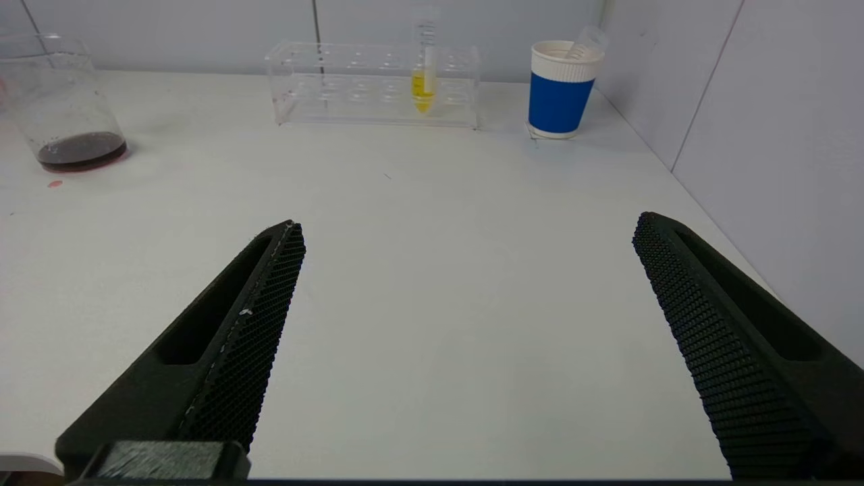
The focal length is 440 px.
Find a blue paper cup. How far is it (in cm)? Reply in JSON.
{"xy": [562, 76], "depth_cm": 45.4}
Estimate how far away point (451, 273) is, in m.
0.321
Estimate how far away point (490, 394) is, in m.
0.243
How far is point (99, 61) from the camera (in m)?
0.651
